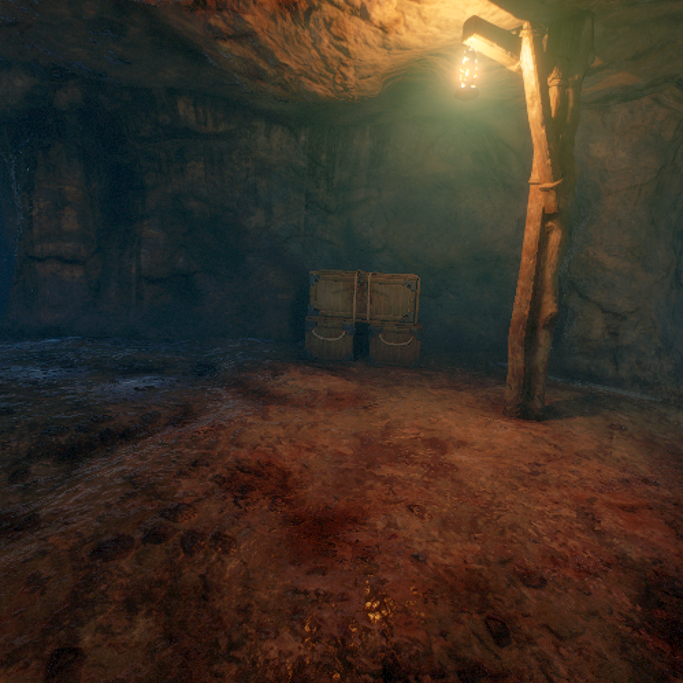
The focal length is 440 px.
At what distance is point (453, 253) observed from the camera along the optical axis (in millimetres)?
10939

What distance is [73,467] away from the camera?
373cm

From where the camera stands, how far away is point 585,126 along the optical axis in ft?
25.9

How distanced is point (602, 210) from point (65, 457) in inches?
363

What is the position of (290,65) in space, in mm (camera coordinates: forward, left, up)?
(6461, 713, 4018)

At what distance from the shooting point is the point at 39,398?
501 cm

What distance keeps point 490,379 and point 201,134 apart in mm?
7971

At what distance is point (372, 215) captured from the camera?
1183 cm

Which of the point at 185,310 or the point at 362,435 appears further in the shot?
the point at 185,310

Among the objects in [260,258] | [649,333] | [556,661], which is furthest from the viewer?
[260,258]

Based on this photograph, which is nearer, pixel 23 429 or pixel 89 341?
pixel 23 429

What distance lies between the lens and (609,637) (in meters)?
2.11

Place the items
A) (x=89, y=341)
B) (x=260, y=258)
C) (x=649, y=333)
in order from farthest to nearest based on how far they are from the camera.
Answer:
1. (x=260, y=258)
2. (x=89, y=341)
3. (x=649, y=333)

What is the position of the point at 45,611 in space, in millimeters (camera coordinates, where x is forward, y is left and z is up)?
(2077, 1351, -1240)

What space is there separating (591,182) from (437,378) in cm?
500

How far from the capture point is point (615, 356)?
8.03 metres

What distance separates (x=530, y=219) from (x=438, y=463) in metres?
3.12

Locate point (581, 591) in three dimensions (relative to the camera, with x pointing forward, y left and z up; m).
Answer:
(2.39, -1.36, -1.41)

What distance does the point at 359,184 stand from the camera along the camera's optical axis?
11.5 metres

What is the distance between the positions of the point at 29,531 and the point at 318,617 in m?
1.85

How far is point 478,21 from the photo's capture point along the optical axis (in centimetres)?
418

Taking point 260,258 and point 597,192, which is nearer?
point 597,192

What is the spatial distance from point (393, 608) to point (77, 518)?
78.8 inches
